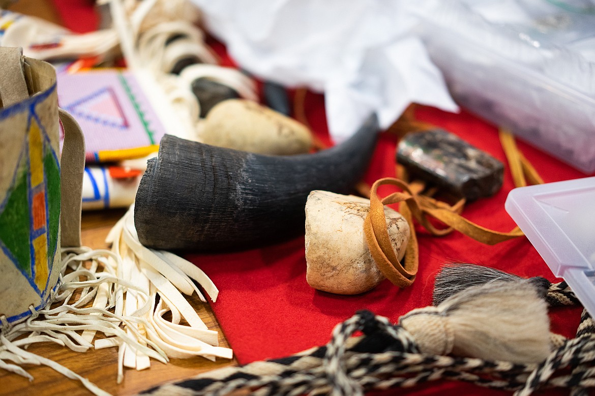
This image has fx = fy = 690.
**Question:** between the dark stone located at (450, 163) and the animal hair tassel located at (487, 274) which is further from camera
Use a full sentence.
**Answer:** In terms of distance to the camera, between the dark stone located at (450, 163) and the animal hair tassel located at (487, 274) the larger belongs to the dark stone.

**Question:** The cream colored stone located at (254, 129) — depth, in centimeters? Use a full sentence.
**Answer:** The range from the camera to the cream colored stone located at (254, 129) is 58.8 centimetres.

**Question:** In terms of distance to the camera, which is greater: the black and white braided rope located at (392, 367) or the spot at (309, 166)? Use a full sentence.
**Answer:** Comparing how far the black and white braided rope located at (392, 367) and the spot at (309, 166) are from the camera, the farther is the spot at (309, 166).

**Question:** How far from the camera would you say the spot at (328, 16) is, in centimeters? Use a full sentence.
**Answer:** From the viewpoint of this photo, the spot at (328, 16) is 74.9 centimetres away.

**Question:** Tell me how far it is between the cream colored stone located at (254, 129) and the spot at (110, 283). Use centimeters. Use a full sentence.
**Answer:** The actual distance between the cream colored stone located at (254, 129) and the spot at (110, 283) is close to 19.1 centimetres.

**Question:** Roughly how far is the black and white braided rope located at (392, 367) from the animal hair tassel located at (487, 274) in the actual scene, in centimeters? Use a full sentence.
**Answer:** The actual distance between the black and white braided rope located at (392, 367) and the animal hair tassel located at (487, 274) is close to 10.4 centimetres.

